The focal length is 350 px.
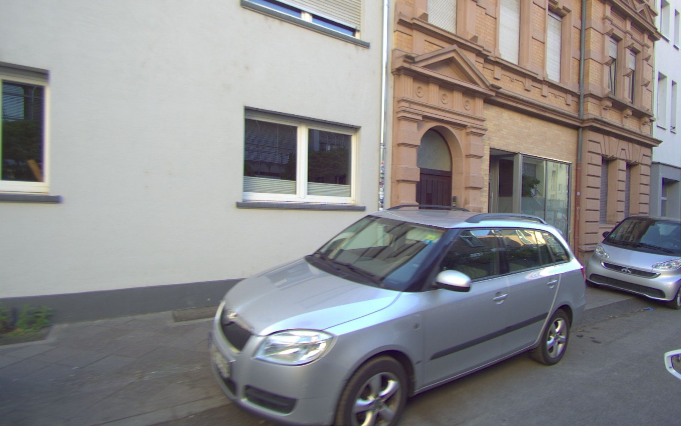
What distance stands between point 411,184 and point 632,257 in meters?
4.30

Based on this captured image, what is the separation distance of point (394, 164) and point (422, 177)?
115 cm

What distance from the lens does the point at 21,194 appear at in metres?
3.95

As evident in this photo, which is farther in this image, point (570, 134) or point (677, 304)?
point (570, 134)

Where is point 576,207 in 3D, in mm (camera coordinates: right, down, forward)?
(7037, -247, 10504)

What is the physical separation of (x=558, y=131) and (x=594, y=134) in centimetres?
162

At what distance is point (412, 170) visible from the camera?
6.78 m

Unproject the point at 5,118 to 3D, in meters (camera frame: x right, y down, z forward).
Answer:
(-6.12, -1.69, 6.32)

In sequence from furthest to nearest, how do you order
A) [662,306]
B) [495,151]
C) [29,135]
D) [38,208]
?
1. [495,151]
2. [29,135]
3. [662,306]
4. [38,208]

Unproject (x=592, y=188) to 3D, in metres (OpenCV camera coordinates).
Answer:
(7.69, -0.80, 10.76)

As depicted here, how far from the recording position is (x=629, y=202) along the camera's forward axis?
41.6 ft

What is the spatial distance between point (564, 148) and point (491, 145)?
3.41 meters

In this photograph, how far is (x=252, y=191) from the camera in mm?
5572

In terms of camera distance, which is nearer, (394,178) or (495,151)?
(394,178)

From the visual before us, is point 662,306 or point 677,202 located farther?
point 677,202

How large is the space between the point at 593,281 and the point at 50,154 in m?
9.27

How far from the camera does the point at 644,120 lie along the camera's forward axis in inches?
506

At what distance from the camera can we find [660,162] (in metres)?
13.4

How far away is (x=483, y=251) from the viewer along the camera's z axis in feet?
11.0

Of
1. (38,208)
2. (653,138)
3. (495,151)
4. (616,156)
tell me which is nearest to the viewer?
(38,208)

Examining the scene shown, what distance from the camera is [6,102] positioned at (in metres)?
6.36

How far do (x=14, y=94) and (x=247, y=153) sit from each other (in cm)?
587

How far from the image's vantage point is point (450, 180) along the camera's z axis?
8.03 m
